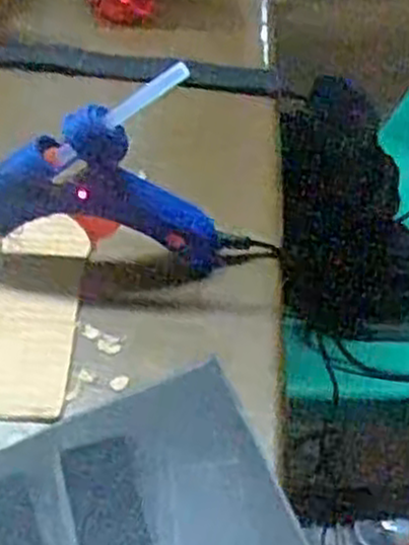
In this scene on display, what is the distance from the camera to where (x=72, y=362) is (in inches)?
15.19

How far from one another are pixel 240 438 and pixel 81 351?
0.093m

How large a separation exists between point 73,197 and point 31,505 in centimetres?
14.4

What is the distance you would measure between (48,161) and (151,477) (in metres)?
0.152

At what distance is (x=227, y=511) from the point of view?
330mm

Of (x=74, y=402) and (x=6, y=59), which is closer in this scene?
(x=74, y=402)

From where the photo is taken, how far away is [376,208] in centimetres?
76.0

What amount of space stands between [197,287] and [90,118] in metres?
0.110

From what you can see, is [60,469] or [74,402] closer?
[60,469]

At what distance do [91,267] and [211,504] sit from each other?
0.490ft

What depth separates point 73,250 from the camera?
431 millimetres

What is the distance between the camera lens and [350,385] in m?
0.721

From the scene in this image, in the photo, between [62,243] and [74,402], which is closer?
[74,402]

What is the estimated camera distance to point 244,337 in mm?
402

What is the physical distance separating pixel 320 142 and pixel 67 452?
468 mm

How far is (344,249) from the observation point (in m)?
0.764

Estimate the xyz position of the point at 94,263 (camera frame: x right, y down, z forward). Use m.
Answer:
(-0.058, -0.005, 0.429)

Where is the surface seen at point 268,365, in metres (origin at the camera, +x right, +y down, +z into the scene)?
(0.031, 0.044, 0.390)

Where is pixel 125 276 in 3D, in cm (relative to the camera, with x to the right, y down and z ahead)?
(-4.1, 0.2, 42.5)

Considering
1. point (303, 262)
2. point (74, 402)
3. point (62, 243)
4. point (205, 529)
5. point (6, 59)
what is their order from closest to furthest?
1. point (205, 529)
2. point (74, 402)
3. point (62, 243)
4. point (6, 59)
5. point (303, 262)

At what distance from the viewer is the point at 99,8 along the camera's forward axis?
0.603m

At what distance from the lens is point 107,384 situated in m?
0.379

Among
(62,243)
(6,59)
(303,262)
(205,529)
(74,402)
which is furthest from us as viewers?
(303,262)
